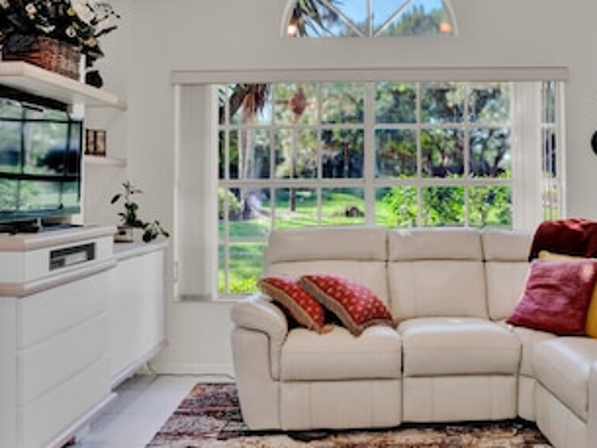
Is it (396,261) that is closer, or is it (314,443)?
(314,443)

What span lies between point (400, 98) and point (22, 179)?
259 cm

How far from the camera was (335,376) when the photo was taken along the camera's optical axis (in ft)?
11.4

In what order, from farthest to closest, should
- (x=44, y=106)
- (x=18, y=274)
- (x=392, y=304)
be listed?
(x=392, y=304), (x=44, y=106), (x=18, y=274)

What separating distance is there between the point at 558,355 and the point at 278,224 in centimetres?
225

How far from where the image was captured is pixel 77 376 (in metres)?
3.10

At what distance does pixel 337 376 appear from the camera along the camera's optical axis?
3.47 m

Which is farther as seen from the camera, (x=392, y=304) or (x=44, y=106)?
(x=392, y=304)

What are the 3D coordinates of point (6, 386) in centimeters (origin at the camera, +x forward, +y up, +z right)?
(264, -58, -104)

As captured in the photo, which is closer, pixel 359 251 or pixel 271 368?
pixel 271 368

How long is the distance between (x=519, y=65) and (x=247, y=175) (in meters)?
2.01

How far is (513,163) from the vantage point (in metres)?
4.59

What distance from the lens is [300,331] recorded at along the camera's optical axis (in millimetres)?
3615

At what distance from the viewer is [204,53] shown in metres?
4.65

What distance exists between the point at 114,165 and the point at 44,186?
4.81 feet

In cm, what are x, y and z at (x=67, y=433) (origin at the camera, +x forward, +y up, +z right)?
(300, -85, -94)

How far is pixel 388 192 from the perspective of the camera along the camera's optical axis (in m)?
4.69

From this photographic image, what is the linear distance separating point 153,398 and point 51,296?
1540 mm

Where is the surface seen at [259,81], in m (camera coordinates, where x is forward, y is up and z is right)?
(4.60, 0.97, -0.25)

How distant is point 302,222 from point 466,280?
1.26 metres

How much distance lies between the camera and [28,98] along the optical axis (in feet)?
11.0

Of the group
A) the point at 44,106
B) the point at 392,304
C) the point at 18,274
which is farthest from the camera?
the point at 392,304

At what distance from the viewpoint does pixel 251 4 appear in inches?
182
